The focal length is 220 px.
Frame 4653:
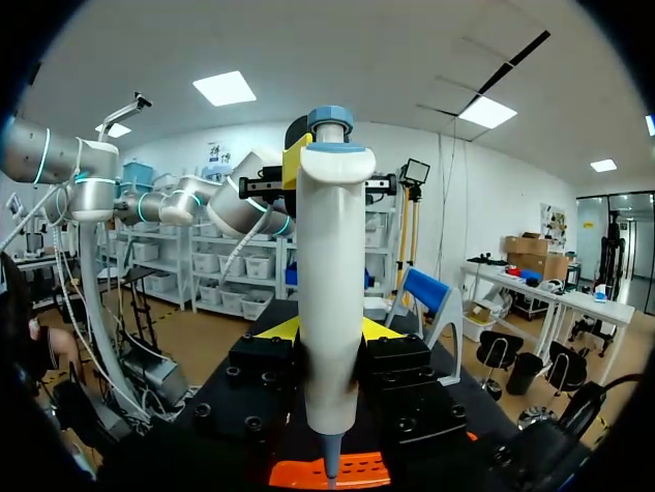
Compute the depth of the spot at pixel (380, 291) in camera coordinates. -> Approx. 7 ft.
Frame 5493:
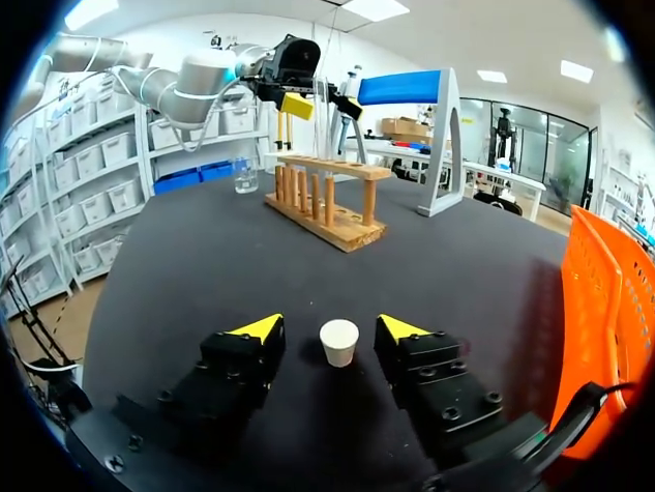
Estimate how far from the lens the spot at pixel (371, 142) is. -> Approx. 7 ft.
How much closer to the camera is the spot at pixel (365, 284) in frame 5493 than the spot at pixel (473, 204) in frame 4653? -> 8 ft.
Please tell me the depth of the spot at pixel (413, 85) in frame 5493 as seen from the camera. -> Approx. 1 ft.
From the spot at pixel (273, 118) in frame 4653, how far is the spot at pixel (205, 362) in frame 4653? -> Approx. 10 ft.
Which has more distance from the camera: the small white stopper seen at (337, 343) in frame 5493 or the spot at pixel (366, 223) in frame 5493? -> The spot at pixel (366, 223) in frame 5493.
